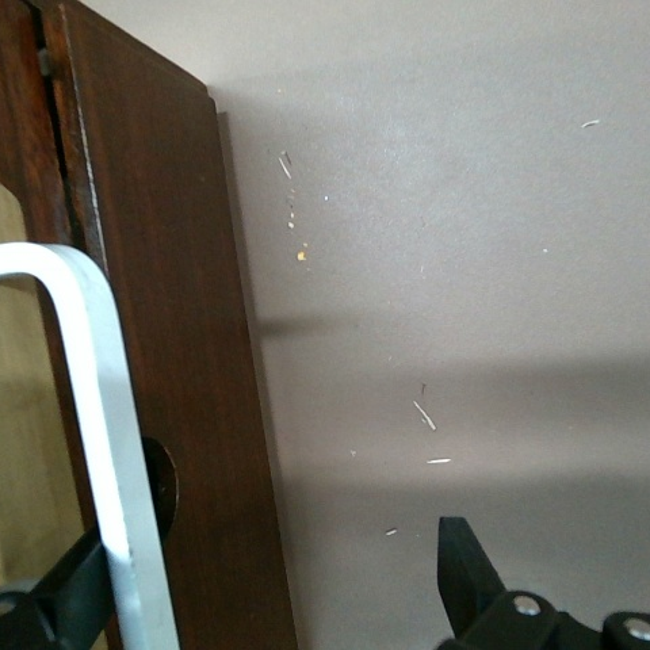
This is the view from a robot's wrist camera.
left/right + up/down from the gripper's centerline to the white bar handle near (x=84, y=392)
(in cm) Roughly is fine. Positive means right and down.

[-4, -5]

